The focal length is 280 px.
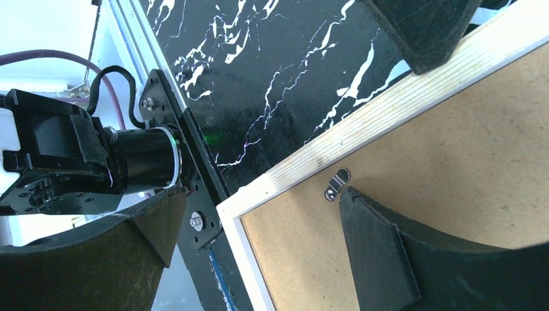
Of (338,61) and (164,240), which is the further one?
(338,61)

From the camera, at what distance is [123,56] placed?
0.379 metres

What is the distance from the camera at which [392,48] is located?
13.8 centimetres

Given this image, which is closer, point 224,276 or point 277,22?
point 277,22

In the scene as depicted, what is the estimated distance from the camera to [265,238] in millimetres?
205

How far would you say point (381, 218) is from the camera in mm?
95

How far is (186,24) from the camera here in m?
0.264

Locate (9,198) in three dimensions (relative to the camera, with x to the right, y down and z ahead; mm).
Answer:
(-175, 26, 183)

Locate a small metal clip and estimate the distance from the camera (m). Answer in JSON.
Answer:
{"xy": [337, 184], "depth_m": 0.156}

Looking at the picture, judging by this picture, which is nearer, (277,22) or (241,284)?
(277,22)

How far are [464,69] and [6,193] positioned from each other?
26.0 cm

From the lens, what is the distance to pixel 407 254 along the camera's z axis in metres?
0.075

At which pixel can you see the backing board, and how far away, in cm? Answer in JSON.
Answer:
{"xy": [453, 149], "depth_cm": 11.5}

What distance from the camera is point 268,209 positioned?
0.199 m

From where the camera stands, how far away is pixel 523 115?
0.326 ft

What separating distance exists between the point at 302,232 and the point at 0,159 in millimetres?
188

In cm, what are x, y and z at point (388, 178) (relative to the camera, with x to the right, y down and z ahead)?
(5.5, 1.0, 13.6)

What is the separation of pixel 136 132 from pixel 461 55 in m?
0.259

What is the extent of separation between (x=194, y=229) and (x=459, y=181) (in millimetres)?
246
